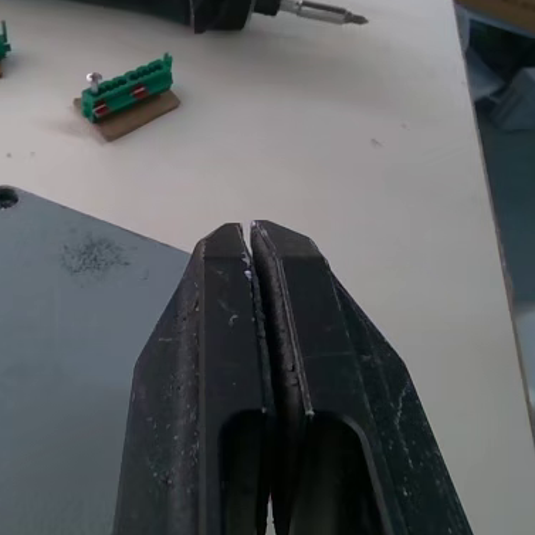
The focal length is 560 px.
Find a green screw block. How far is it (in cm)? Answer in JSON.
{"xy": [145, 83], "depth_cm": 25.2}
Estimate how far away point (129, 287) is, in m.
0.140
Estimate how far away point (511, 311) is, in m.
0.226
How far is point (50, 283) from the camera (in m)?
0.137
